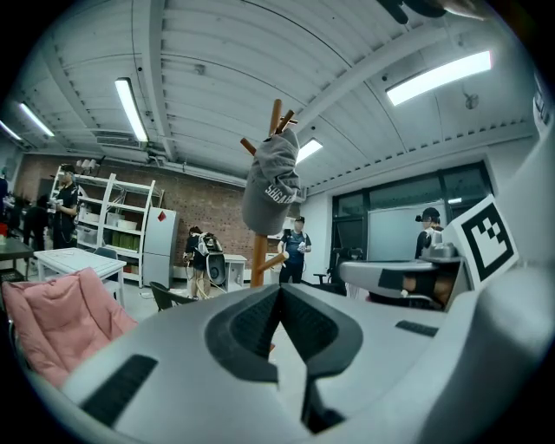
**Question:** Estimate the distance from the camera to the cap seen at column 272, row 180.
**Answer:** 24cm, roughly.

**Question:** dist the cap seen at column 272, row 180 to the surface at column 284, row 163?
**Answer:** My estimate is 4cm.

**Question:** How far is the surface at column 203, row 220 away from the surface at column 368, row 151?
**Answer:** About 363cm, straight-line.

**Question:** Which of the surface at column 173, row 268 and the surface at column 324, row 203 is the camera farther from?
**Answer:** Farther: the surface at column 324, row 203

**Question:** Does the surface at column 284, row 163 lie farther from the camera than the surface at column 318, row 264?
**Answer:** No.

**Question:** What depth does the camera see the surface at column 242, row 109 at?
**Answer:** About 138cm.

